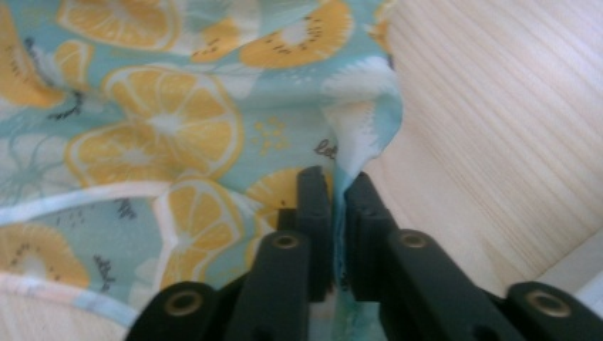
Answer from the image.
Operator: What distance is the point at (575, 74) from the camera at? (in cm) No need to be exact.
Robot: 16 centimeters.
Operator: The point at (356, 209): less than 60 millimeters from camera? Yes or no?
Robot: No.
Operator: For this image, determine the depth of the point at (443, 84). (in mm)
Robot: 159 millimeters.
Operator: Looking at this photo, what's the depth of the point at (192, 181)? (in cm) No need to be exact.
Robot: 14 centimeters.
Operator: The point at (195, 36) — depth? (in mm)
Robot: 175 millimeters.
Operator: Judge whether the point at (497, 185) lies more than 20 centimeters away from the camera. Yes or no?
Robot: No.
